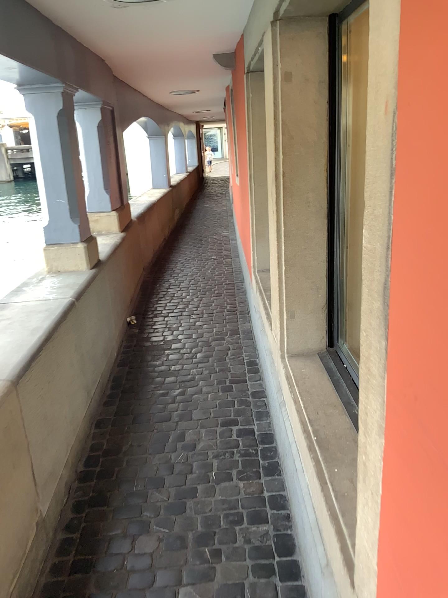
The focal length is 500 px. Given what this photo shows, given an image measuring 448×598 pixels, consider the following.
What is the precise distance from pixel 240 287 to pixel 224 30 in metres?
2.43

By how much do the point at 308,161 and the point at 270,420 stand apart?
1.25 meters

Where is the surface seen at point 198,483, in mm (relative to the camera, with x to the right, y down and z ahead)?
(-110, 853, 2221)

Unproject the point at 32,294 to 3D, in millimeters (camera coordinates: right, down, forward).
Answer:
(-1044, 10, 2727)

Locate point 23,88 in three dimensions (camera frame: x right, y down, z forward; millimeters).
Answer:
(-1148, -1170, 2859)

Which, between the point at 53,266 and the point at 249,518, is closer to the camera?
the point at 249,518

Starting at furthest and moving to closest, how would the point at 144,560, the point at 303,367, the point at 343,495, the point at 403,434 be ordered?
the point at 303,367 → the point at 144,560 → the point at 343,495 → the point at 403,434

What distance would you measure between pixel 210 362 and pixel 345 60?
2123 mm

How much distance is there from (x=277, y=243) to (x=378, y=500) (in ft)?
4.52

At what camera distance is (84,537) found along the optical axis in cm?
196

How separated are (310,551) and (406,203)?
132 centimetres

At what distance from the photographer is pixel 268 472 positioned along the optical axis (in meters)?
2.27

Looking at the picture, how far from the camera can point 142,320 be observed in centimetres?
433

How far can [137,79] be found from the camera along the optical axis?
498 cm

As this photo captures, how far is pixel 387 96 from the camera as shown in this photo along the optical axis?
2.27 feet

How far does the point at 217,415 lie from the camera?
275 cm

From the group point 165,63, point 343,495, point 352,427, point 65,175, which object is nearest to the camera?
point 343,495

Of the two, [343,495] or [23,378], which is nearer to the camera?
[343,495]

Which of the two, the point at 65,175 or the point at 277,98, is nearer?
the point at 277,98

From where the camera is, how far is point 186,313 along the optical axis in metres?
4.36

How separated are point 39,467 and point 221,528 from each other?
2.45 ft

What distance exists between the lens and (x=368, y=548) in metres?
0.91

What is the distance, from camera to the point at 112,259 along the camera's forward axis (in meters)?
4.09
